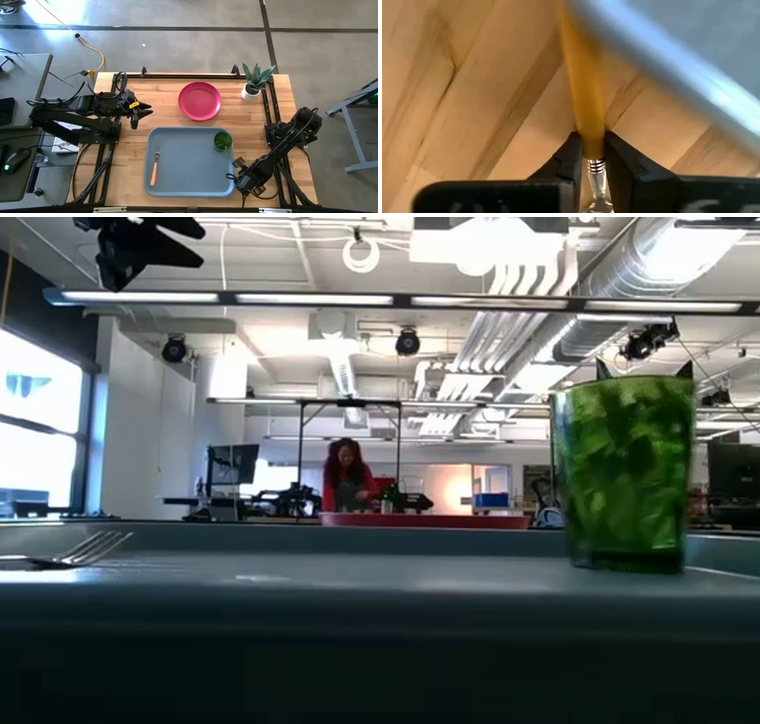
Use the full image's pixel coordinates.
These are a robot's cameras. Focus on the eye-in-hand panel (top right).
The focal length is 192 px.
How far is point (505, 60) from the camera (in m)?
0.10
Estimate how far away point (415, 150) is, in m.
0.12
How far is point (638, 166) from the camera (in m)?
0.07
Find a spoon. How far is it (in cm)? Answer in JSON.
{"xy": [584, 112], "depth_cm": 9.4}
